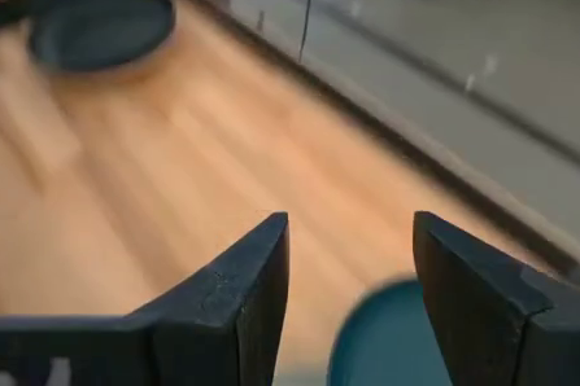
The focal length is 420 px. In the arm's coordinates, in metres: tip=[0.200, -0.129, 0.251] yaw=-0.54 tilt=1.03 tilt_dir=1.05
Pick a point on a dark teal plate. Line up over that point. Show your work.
Dark teal plate: pixel (387, 352)
Where the gripper would land: below the picture
Gap right in the picture ~ 0.035 m
Gap up in the picture ~ 0.028 m
Picture right, in the arm's axes = (cos(yaw), sin(yaw)) = (cos(-0.54), sin(-0.54)) = (0.858, -0.514)
Picture up, in the arm's axes = (-sin(yaw), cos(yaw)) = (0.514, 0.858)
Move = gap right * picture right + gap up * picture up = 0.035 * (0.858, -0.514) + 0.028 * (0.514, 0.858) = (0.044, 0.006) m
Goal = tip + move = (0.200, -0.129) + (0.044, 0.006) = (0.244, -0.123) m
Length of the move = sqrt(0.044**2 + 0.006**2) = 0.044 m
Lined up before moving (within 0.02 m)? 0.044 >= 0.02, so no
